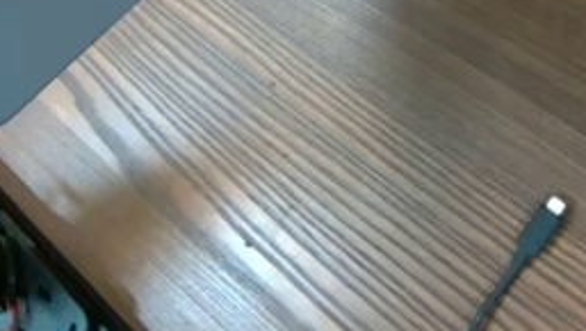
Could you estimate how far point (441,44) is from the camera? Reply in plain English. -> Along the camera's viewing axis, point (441,44) is 0.389m out.
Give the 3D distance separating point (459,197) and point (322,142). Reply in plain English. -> A string stretched from point (459,197) to point (322,142) would measure 0.085m.
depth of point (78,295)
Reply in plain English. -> Point (78,295) has a depth from the camera of 0.519m.
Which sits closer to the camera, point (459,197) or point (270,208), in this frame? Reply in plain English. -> When point (459,197) and point (270,208) are compared by distance to the camera, the closer is point (459,197).
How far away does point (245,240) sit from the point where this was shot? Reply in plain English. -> Relative to the camera, point (245,240) sits at a depth of 0.465m.
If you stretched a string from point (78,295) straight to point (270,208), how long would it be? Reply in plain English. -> Point (78,295) and point (270,208) are 0.162m apart.
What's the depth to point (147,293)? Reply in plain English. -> From the lens, point (147,293) is about 0.511m away.
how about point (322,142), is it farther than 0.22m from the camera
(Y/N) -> Y.
